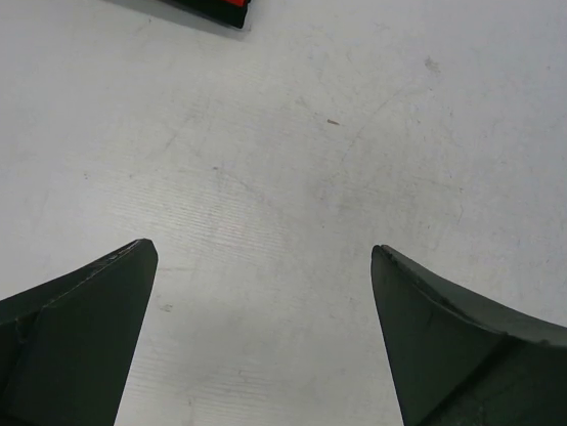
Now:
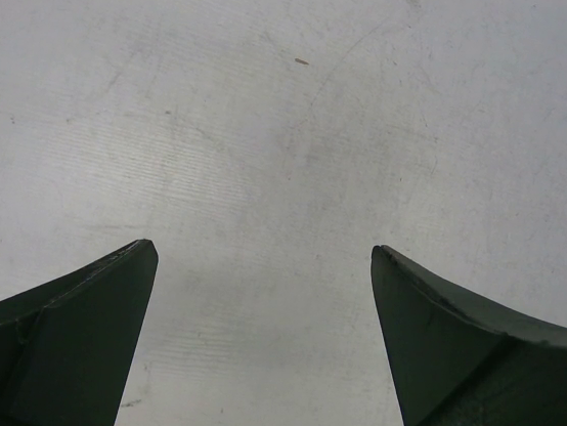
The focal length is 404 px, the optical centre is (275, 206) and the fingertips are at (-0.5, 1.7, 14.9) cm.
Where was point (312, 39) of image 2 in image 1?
[342, 102]
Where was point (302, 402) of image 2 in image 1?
out of view
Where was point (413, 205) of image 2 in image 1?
[442, 251]
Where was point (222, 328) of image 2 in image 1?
[261, 366]
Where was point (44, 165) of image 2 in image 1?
[109, 214]
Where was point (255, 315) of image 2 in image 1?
[292, 355]
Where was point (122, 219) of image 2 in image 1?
[173, 262]
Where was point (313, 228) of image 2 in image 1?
[346, 272]
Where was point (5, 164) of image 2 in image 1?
[77, 213]
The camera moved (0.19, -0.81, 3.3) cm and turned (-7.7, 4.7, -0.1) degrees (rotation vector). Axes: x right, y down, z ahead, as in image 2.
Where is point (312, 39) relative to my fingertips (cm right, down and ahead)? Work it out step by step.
Same point in image 1: (342, 102)
Lens distortion: small
With the camera's turn undone = (342, 102) rotated by (7.7, -4.7, 0.1) degrees = (311, 43)
Disparity in y = 43 - 39 = 4 px, too small to triangulate
Depth by eye ≈ 35.5 cm
Right of the camera = (x - centre x) × depth / focal length = (312 - 275) × 35.5 / 404 = 3.3 cm
Down from the camera = (y - centre y) × depth / focal length = (39 - 206) × 35.5 / 404 = -14.7 cm
Offset = (right, down, depth) - fingertips = (3.3, -14.7, 35.5) - (-0.5, 1.7, 14.9) = (3.8, -16.4, 20.6) cm
Between the fingers? no
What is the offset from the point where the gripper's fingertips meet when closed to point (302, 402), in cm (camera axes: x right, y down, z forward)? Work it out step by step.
Same point in image 1: out of view, so can't triangulate
Depth by eye ≈ 34.6 cm
Right of the camera ≈ 2.3 cm
Down from the camera ≈ 17.0 cm
Offset = (right, down, depth) - fingertips = (2.3, 17.0, 34.6) - (-0.5, 1.7, 14.9) = (2.8, 15.3, 19.7) cm
Between the fingers? no
